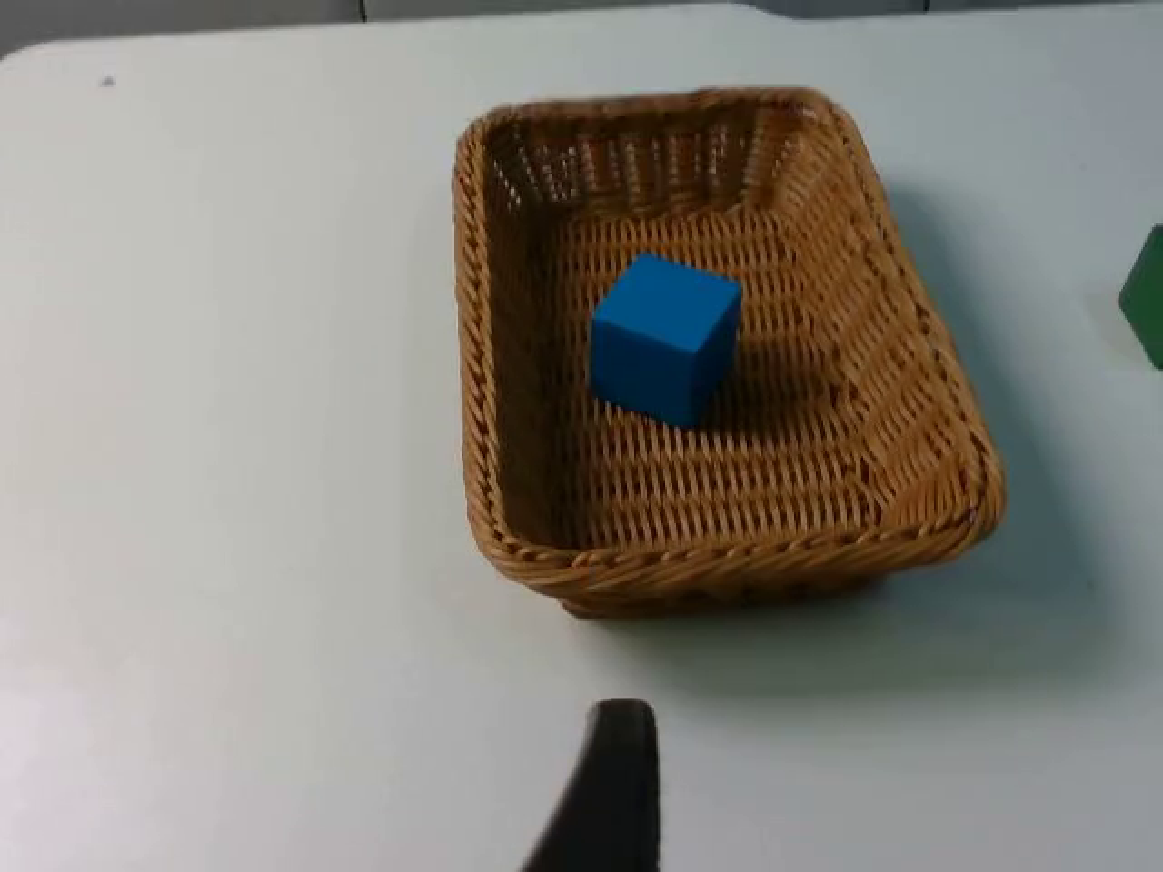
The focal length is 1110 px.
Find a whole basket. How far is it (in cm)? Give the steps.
Location: (909, 473)
Edges: (463, 368), (947, 333)
Apparent size = √((947 − 463)² + (368 − 333)²) = 485 px
True size ≈ 20.1 cm
Depth = focal length × true size / apparent size = 1110 × 20.1 / 485 = 46.0 cm
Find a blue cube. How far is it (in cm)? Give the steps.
Location: (665, 336)
Edges: (640, 410), (685, 266)
Apparent size = √((685 − 640)² + (410 − 266)²) = 151 px
True size ≈ 6.8 cm
Depth = focal length × true size / apparent size = 1110 × 6.8 / 151 = 50.0 cm
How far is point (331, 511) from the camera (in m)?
0.496
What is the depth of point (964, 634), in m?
0.451
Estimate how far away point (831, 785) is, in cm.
41.3
